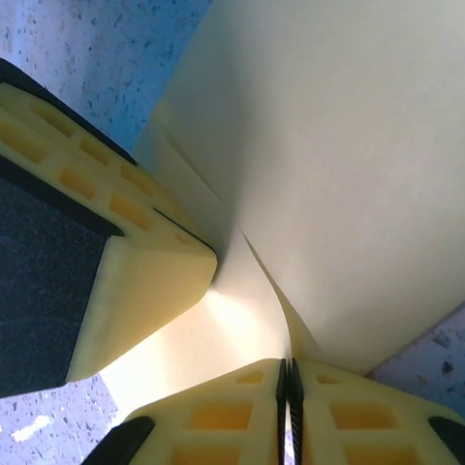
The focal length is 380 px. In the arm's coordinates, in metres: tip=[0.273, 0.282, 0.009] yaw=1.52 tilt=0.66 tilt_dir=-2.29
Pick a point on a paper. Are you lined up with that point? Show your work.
Paper: pixel (388, 145)
Where the gripper would land, going straight down: (294, 373)
Offset right in the picture ≈ 0.023 m
Offset up in the picture ≈ 0.053 m
Picture right, in the arm's axes = (cos(yaw), sin(yaw)) = (cos(1.52), sin(1.52)) = (0.051, 0.999)
Picture up, in the arm's axes = (-sin(yaw), cos(yaw)) = (-0.999, 0.051)
Move = offset right · picture right + offset up · picture up = 0.023 · (0.051, 0.999) + 0.053 · (-0.999, 0.051) = (-0.052, 0.026) m
New position = tip + move = (0.273, 0.282) + (-0.052, 0.026) = (0.221, 0.308) m
Length of the move = √((-0.052)² + 0.026²) = 0.058 m
Lined up (within 0.02 m)? 0.058 ≥ 0.02, so no
